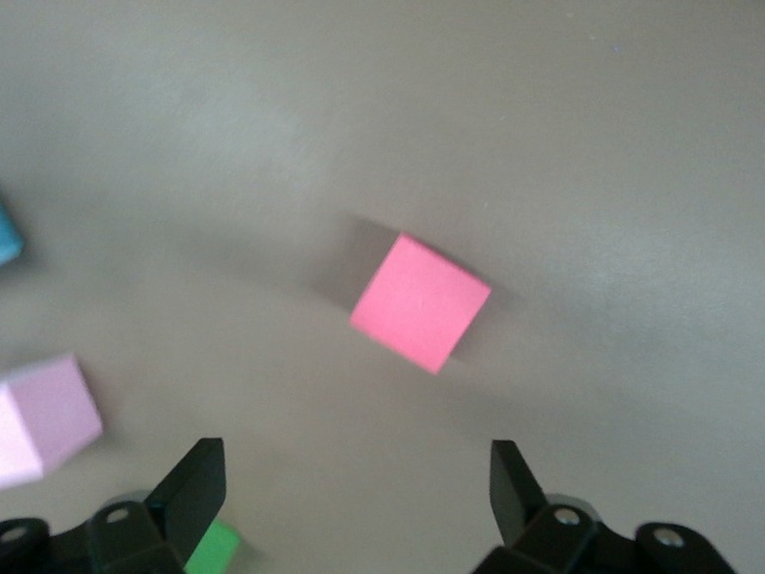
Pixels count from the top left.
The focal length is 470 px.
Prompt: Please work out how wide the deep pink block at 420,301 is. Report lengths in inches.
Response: roughly 2.4 in

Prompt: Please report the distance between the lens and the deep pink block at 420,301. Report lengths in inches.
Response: Around 10.3 in.

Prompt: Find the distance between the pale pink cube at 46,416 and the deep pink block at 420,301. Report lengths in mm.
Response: 259 mm

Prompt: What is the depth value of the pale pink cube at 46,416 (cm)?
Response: 30.3 cm from the camera.

